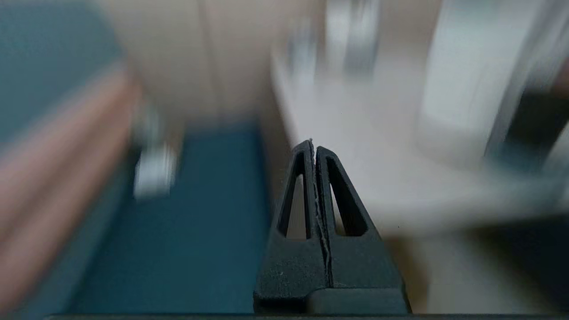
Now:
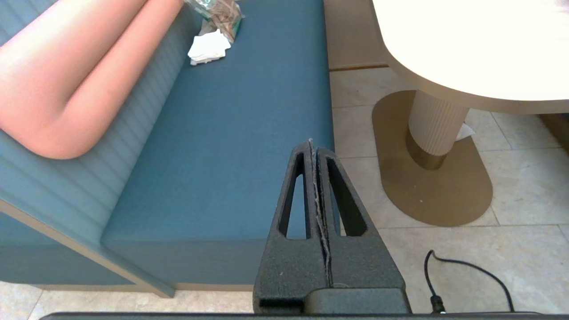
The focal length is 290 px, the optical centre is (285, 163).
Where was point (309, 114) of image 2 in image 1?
[253, 236]
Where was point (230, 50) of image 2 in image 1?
[173, 182]
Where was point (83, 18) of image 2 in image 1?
[27, 176]
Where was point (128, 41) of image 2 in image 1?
[71, 189]
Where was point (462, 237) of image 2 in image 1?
out of view
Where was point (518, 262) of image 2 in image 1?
out of view
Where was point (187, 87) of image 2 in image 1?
[129, 222]
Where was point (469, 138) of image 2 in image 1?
[397, 233]
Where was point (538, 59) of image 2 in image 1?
[412, 188]
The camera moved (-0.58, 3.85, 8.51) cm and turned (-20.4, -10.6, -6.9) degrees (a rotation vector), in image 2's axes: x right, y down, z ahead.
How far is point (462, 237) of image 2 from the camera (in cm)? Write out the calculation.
Match in image 1: out of view, so can't triangulate
Depth ~ 96.1 cm
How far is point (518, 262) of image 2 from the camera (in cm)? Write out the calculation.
Match in image 1: out of view, so can't triangulate
Depth ~ 89.6 cm
